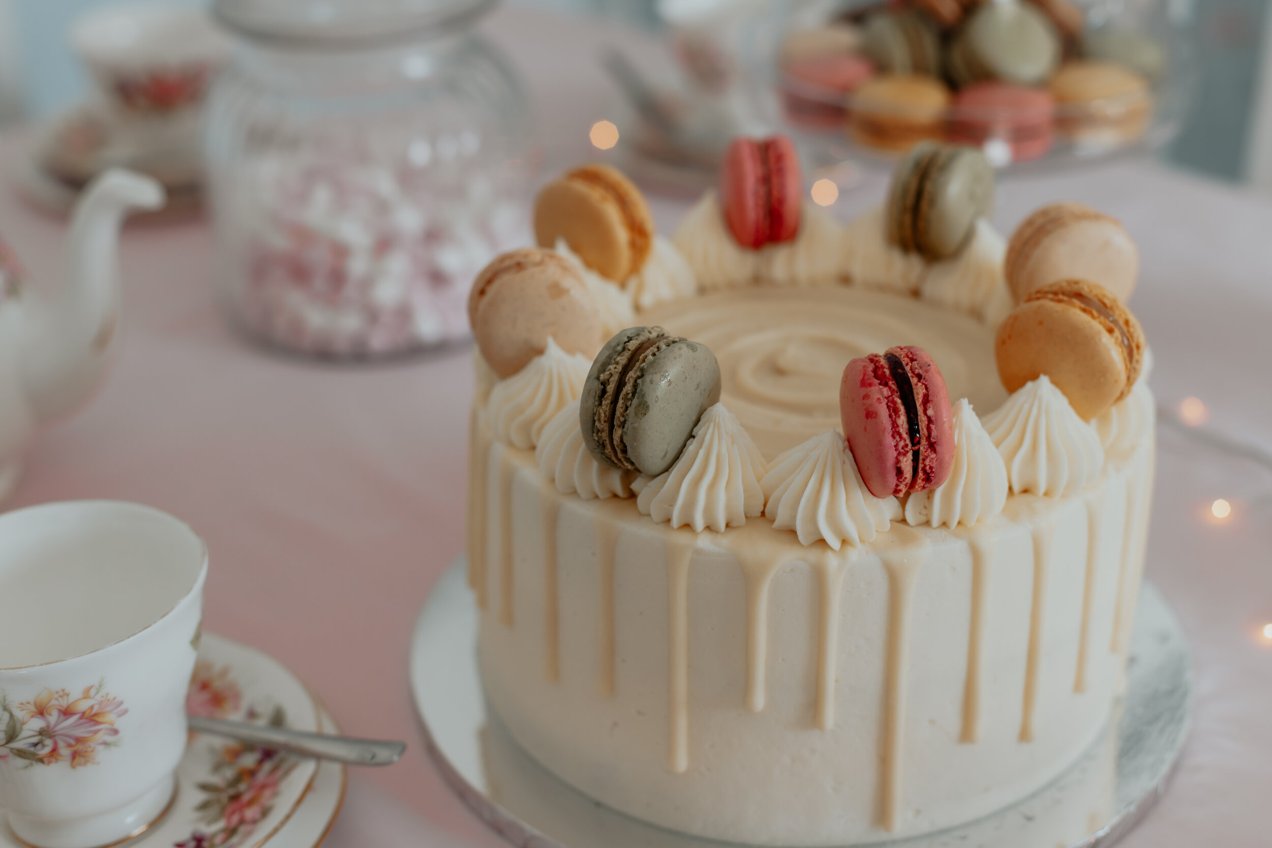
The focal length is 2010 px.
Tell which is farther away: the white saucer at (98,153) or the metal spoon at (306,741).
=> the white saucer
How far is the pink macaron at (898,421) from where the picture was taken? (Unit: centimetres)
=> 58.9 cm
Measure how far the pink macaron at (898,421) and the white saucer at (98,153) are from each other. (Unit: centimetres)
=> 65.2 cm
